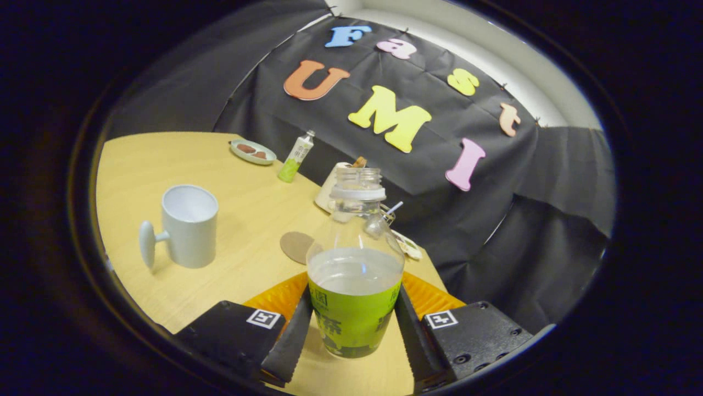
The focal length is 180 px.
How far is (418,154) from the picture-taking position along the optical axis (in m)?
0.782

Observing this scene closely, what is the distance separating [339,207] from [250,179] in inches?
19.72

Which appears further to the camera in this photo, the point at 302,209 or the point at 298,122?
the point at 298,122

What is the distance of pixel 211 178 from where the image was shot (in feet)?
1.125

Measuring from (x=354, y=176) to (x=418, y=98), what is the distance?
92.4 centimetres

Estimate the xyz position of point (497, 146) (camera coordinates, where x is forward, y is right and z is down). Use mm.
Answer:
(718, 809, -366)

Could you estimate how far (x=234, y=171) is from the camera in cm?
45.4

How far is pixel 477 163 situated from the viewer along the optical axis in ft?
2.481

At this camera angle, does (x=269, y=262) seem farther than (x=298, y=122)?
No

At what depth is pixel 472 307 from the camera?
63 millimetres

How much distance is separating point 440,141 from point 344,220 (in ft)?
2.829

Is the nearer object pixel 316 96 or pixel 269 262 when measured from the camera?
pixel 269 262

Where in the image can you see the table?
(165, 159)

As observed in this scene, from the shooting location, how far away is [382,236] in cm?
10.4

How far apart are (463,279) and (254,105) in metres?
1.572

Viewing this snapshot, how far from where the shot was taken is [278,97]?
0.689m

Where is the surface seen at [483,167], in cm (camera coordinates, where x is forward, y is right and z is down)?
(75.3, 68.5, -21.1)

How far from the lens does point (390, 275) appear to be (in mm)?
94
